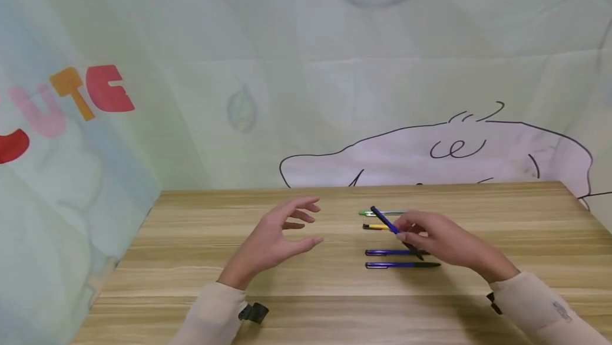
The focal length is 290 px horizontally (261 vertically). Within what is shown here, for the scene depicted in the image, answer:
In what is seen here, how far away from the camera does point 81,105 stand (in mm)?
507

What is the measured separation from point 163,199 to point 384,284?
55.2cm

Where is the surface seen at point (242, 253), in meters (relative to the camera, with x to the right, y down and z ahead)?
(-0.089, 0.126, 0.400)

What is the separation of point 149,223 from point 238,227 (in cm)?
21.1

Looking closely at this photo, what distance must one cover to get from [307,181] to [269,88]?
10.77 inches

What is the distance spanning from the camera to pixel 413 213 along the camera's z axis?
48.0 centimetres

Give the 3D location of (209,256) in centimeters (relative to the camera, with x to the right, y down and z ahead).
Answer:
(-19.6, 19.0, 57.7)

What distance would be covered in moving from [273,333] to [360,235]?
0.864ft

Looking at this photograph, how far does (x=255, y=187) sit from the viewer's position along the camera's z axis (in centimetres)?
73.5

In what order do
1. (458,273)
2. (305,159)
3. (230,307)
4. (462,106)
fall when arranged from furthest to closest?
(305,159) → (462,106) → (458,273) → (230,307)

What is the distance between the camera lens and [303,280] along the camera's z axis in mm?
523

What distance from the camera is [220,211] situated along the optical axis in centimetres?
67.9

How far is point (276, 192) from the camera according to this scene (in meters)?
0.72

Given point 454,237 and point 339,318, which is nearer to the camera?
point 454,237

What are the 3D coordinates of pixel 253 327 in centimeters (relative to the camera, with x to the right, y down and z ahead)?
(-8.7, 28.2, 46.3)

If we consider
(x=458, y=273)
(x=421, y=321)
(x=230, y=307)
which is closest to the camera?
(x=230, y=307)

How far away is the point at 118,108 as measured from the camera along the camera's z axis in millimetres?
572

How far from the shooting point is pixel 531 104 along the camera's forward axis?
572 millimetres

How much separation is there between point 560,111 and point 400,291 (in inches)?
20.12

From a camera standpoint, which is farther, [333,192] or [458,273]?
[333,192]

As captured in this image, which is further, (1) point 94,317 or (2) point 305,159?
(2) point 305,159

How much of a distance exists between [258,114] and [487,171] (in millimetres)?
549

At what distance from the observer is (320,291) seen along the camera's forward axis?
499 mm
